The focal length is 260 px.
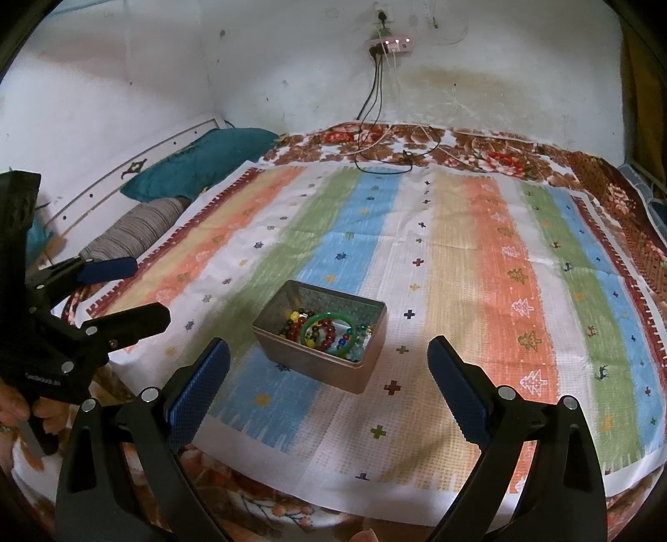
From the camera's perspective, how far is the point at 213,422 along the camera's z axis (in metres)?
0.24

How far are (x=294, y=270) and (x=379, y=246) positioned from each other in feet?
0.54

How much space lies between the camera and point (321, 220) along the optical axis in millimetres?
576

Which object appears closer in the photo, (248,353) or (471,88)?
(248,353)

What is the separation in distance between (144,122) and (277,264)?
1044 mm

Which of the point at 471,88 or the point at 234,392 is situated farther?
the point at 471,88

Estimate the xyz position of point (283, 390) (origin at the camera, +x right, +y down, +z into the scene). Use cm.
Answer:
(-6.0, 14.3, 28.4)

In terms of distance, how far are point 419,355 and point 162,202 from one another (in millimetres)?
846

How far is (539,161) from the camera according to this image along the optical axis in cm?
64.7

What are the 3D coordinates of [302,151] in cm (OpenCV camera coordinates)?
(-12.5, -50.0, 97.2)

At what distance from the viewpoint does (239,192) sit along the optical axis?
799mm

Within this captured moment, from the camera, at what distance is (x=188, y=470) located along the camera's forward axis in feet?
0.62

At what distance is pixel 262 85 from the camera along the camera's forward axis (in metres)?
0.98

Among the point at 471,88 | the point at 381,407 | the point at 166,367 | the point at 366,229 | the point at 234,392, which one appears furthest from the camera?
the point at 471,88

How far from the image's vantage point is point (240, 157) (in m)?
0.94

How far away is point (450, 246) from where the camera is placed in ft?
1.46

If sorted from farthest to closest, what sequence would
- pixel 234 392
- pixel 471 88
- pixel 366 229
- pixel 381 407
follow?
pixel 471 88 > pixel 366 229 > pixel 234 392 > pixel 381 407

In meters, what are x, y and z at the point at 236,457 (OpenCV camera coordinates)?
(-0.104, 0.199, 0.210)

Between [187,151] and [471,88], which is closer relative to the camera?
[471,88]

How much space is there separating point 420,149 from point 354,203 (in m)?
0.44

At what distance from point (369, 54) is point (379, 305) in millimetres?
1040

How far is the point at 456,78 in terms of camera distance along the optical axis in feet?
2.31

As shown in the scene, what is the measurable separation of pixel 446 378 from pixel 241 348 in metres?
0.31
